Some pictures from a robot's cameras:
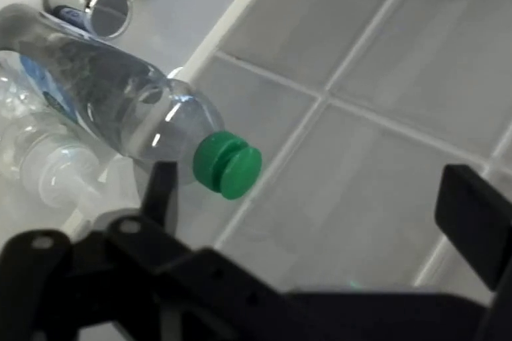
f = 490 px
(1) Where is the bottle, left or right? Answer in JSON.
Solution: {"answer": "left"}
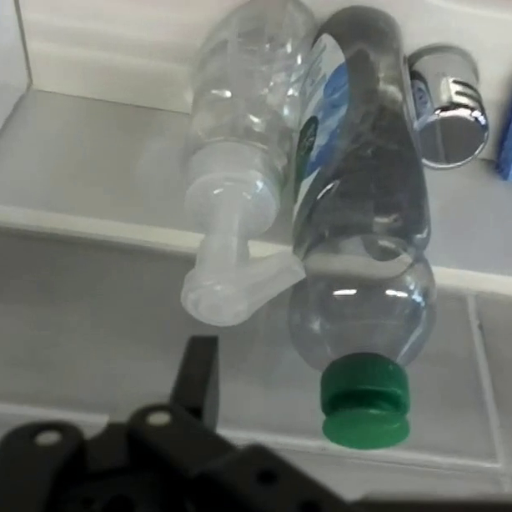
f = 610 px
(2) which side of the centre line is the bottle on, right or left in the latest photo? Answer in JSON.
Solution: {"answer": "right"}
